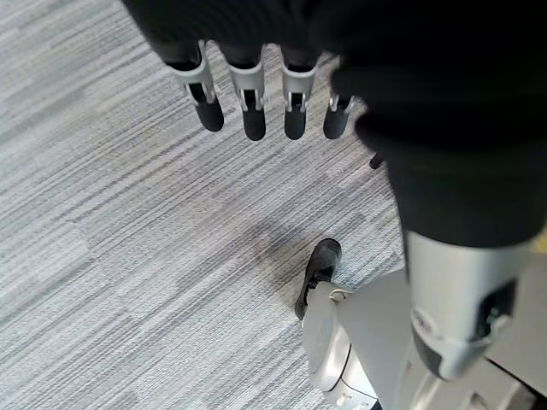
<question>I want to know how far point [424, 219] is from the camera.
A: 44 millimetres
B: 70 millimetres
C: 111 millimetres</question>
<answer>B</answer>
<question>Depth of point [74, 57] from the viewer?
A: 662 millimetres
B: 367 millimetres
C: 1195 millimetres</question>
<answer>A</answer>
<question>For point [193, 222] and point [422, 327], whose distance to the camera is larger?
A: point [193, 222]
B: point [422, 327]</question>
<answer>A</answer>
<question>Please report the distance between the lens and point [214, 233].
A: 279 millimetres
B: 58 millimetres
C: 128 millimetres
D: 610 millimetres</question>
<answer>D</answer>
